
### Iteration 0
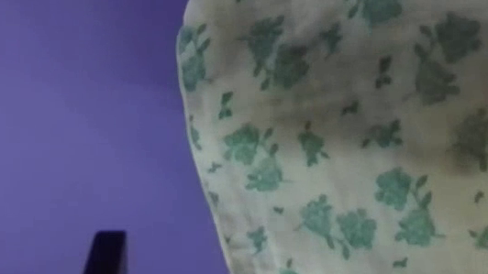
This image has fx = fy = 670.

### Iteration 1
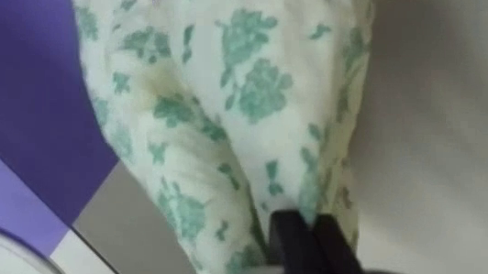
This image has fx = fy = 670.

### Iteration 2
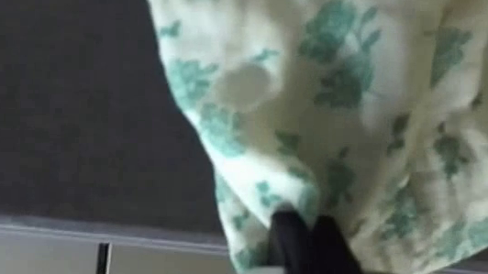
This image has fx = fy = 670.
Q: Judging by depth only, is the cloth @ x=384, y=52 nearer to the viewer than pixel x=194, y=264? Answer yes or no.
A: yes
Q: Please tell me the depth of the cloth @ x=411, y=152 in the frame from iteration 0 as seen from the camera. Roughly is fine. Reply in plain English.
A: It's about 9 inches away.
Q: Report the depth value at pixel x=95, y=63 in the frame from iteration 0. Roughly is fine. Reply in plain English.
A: It's 9 inches away.
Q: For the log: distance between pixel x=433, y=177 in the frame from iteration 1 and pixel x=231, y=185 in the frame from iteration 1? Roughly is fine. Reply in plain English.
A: It's about 12 inches.
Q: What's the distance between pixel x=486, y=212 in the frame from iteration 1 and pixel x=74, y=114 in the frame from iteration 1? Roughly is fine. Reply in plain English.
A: That's roughly 11 inches.
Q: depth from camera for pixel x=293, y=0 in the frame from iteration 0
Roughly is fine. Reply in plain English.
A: Close to 9 inches.
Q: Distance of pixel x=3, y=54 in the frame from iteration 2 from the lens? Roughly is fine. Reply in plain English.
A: I'd say 21 inches.
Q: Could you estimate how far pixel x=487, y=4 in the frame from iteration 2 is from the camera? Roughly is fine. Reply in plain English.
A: I'd estimate 7 inches.
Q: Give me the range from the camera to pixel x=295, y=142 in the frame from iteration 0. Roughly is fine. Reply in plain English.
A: About 9 inches.
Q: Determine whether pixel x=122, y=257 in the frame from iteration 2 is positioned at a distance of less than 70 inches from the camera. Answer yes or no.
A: yes
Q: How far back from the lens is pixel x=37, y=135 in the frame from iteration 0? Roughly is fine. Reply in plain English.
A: Estimated at 9 inches.
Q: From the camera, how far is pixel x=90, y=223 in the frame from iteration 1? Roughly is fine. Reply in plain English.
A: That's 17 inches.
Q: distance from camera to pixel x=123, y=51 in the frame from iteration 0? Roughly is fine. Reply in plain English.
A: Roughly 9 inches from the viewpoint.
